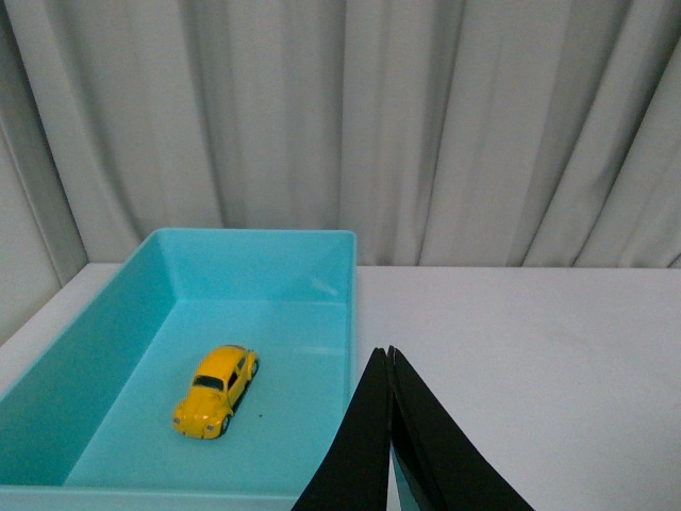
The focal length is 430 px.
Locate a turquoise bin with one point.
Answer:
[319,244]

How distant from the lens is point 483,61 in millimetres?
463

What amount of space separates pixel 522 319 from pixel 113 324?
47.2 cm

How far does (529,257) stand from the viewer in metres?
0.63

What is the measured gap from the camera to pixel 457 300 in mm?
569

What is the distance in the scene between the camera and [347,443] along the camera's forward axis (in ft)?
0.23

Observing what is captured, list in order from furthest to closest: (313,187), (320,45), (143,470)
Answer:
(313,187) > (320,45) > (143,470)

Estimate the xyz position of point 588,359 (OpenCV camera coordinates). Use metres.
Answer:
(0.283, 0.111, 0.479)

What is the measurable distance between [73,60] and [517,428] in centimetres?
60.7

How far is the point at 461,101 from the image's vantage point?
48.6 cm

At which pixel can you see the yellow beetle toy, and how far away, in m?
(215, 390), 0.381 m

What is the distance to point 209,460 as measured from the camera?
0.36 m

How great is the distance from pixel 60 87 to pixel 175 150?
136mm

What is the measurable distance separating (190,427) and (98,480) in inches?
3.18

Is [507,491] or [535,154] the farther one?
[535,154]

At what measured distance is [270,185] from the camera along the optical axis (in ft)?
1.82

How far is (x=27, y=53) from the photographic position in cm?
46.4

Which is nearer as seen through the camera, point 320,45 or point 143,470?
point 143,470

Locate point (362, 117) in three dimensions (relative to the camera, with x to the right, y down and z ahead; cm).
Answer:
(2.6, -17.0, 50.1)
